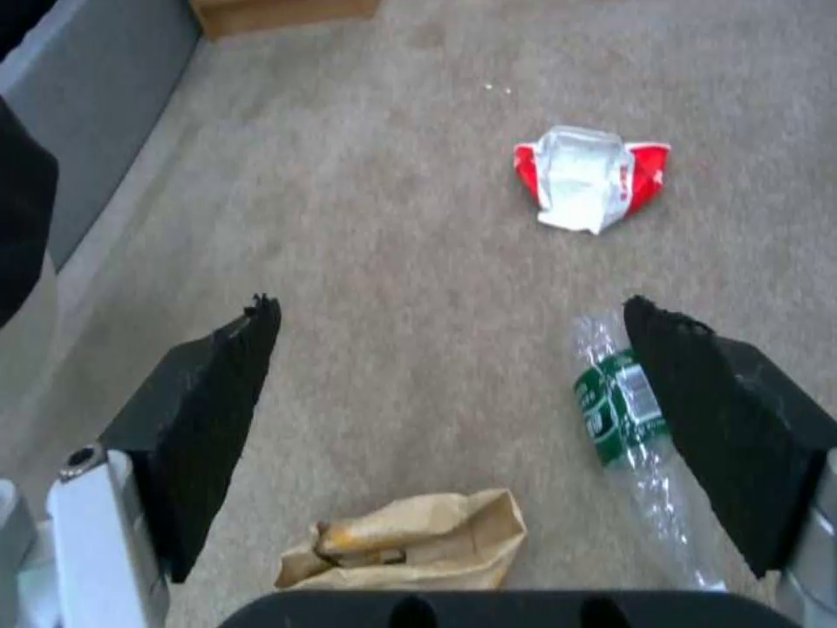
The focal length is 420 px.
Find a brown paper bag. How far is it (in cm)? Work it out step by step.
Location: (428, 542)
Opposite edges: (308, 540), (522, 539)
Apparent size = √((522 − 308)² + (540 − 539)²) = 214 px
Real size ≈ 16.5 cm
Distance = focal length × real size / apparent size = 420 × 16.5 / 214 = 32.4 cm
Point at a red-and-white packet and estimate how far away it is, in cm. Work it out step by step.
Location: (591, 180)
Opposite edges: (515, 166), (655, 194)
Apparent size = √((655 − 515)² + (194 − 166)²) = 143 px
Real size ≈ 14.2 cm
Distance = focal length × real size / apparent size = 420 × 14.2 / 143 = 41.7 cm
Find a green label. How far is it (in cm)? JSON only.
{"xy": [617, 402], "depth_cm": 30.5}
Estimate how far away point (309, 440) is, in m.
0.43
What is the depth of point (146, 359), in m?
0.55
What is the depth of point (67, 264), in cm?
69.5
